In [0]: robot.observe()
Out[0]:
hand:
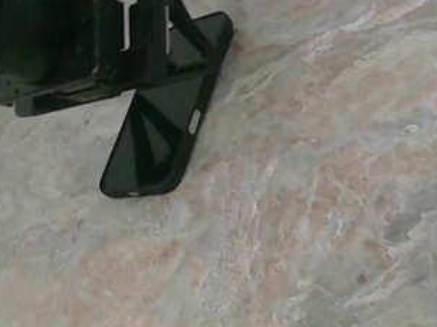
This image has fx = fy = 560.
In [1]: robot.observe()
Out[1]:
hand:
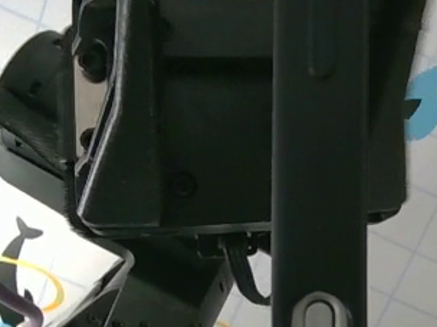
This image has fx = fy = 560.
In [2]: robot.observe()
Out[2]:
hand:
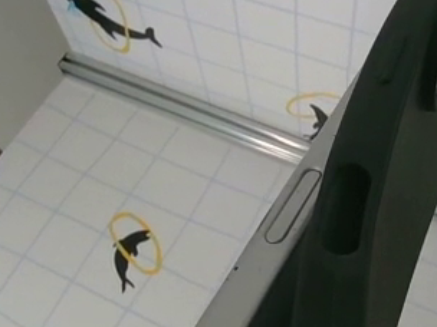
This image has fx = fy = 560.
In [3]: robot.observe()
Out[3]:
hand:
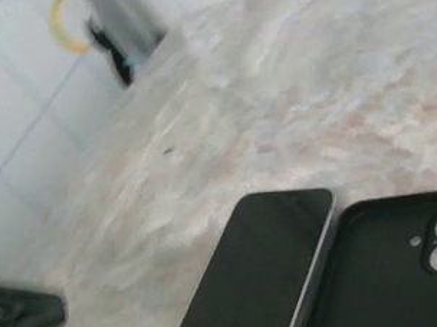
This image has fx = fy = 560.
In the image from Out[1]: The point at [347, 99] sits 0.065 m from the camera.
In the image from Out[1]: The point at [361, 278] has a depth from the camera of 0.063 m.
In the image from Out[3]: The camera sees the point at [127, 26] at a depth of 0.665 m.
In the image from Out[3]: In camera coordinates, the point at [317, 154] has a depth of 0.352 m.
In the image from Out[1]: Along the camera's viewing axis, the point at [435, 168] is 0.619 m out.
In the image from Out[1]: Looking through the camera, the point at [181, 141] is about 0.160 m away.
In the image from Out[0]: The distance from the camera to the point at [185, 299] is 0.314 m.
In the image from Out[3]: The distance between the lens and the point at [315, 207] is 0.302 m.
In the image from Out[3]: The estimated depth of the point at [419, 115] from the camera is 0.325 m.
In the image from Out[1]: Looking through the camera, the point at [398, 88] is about 0.111 m away.
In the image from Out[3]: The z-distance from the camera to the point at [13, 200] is 0.556 m.
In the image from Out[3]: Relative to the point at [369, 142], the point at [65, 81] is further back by 0.285 m.
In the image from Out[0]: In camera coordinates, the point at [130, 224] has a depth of 0.382 m.
